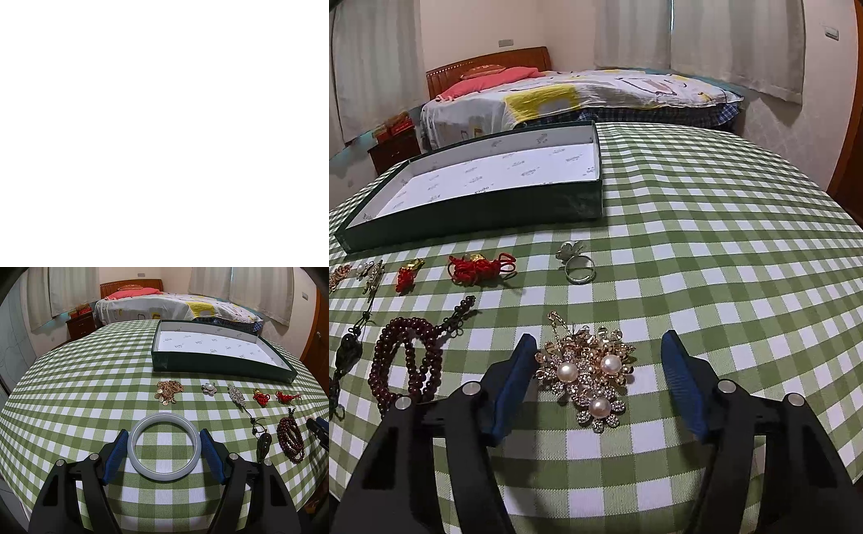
The distance from the camera to the green box @ x=222, y=365 is 179 millimetres.
Seen from the camera, the surface at x=206, y=300 lies further off than the surface at x=213, y=501 by about 793 millimetres.
Measured in 3D, the distance from the green checked tablecloth @ x=82, y=394 to the green box @ x=222, y=365 is 219 millimetres.
The distance between the lens and the green checked tablecloth @ x=82, y=394 is 162 millimetres.
Going straight from the surface at x=206, y=300 to the surface at x=179, y=461 covers 1301 millimetres.
